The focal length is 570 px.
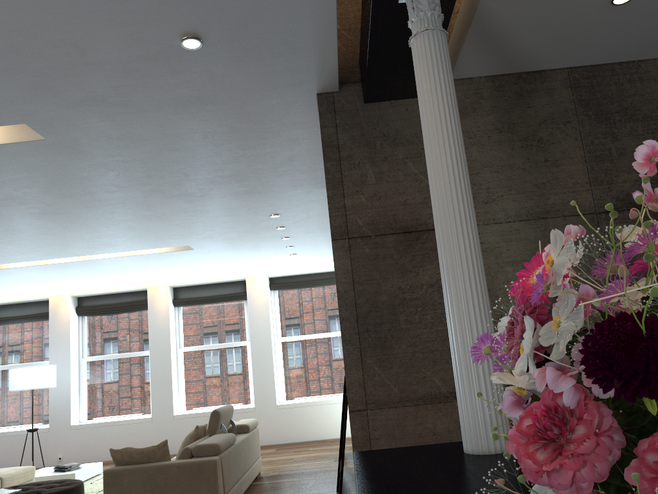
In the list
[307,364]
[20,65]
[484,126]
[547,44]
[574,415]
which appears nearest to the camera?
[574,415]

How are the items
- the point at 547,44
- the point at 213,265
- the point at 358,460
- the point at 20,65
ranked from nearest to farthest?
1. the point at 358,460
2. the point at 20,65
3. the point at 547,44
4. the point at 213,265

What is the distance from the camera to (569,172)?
3.50 metres

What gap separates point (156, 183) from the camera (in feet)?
16.5

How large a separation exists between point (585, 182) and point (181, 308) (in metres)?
8.72

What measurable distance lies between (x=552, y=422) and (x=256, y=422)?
7.21 m

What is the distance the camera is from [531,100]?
360 centimetres

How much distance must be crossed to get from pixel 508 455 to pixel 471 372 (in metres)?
1.55

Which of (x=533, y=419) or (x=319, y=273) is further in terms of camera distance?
(x=319, y=273)

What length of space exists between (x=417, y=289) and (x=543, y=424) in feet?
9.58

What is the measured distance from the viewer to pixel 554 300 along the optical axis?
3351 mm

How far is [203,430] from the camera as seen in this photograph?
6.00 metres

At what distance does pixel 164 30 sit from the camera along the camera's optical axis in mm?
2835

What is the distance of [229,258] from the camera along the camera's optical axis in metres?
8.66

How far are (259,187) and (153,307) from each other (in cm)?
595

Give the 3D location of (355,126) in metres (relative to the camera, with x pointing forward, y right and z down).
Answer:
(3.60, 0.16, -0.76)

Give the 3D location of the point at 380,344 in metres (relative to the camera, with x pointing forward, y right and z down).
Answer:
(3.33, 0.30, 0.57)

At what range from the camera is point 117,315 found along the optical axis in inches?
428

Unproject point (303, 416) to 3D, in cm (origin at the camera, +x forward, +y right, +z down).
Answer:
(1006, -45, 299)

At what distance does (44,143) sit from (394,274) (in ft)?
8.54

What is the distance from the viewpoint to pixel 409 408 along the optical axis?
3.25 metres

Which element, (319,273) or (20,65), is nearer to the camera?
(20,65)
